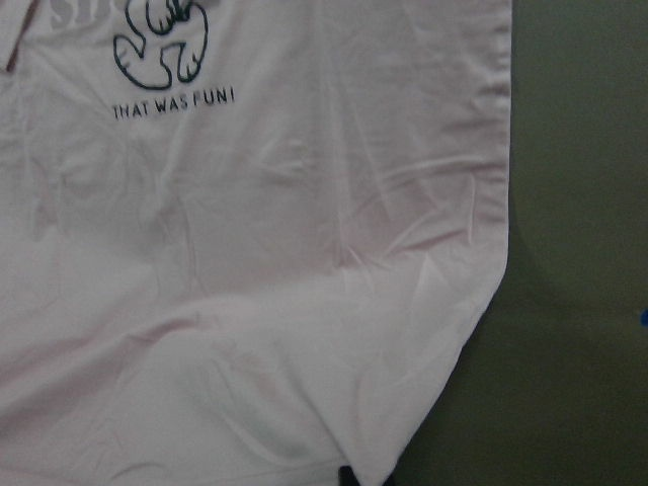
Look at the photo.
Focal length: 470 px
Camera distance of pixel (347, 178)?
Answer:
Looks like 32.5 cm.
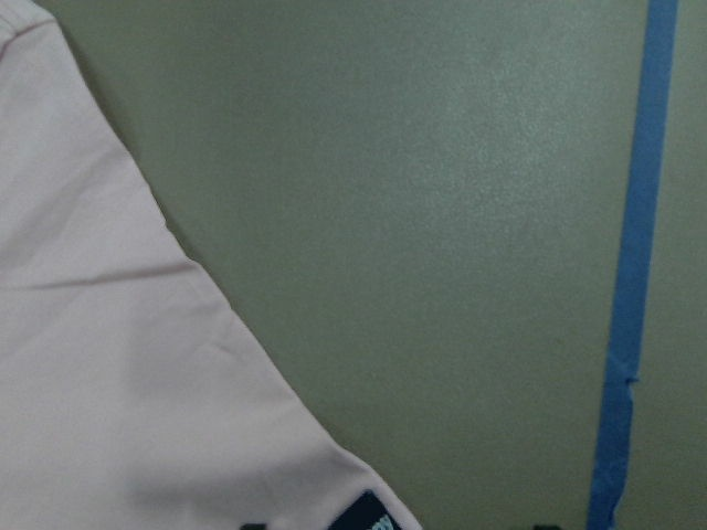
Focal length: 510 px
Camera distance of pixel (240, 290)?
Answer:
Looks like 16.7 cm.
